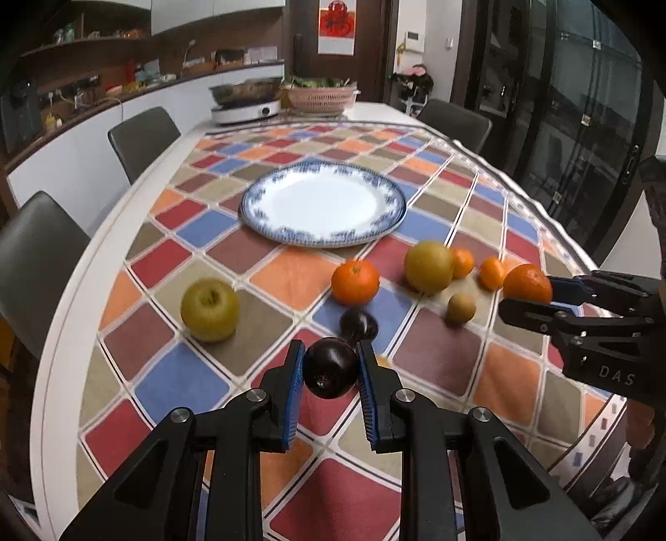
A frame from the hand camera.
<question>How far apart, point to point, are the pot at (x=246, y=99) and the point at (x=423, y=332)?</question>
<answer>82.6 cm</answer>
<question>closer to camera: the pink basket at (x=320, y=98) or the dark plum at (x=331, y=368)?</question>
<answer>The dark plum</answer>
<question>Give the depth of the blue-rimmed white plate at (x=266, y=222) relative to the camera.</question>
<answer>28.2 cm</answer>
